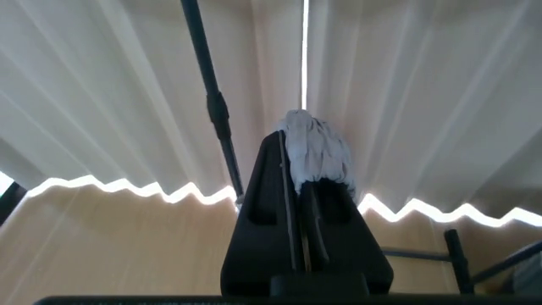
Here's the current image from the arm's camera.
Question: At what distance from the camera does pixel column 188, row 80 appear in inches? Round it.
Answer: 30

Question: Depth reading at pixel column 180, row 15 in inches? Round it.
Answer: 25

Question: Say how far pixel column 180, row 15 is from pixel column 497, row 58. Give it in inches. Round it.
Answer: 27

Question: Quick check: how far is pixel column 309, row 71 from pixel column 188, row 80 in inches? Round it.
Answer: 13

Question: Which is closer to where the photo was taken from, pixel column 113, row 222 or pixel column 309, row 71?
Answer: pixel column 309, row 71

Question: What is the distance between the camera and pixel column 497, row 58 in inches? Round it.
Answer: 23

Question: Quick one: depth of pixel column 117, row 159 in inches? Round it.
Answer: 46

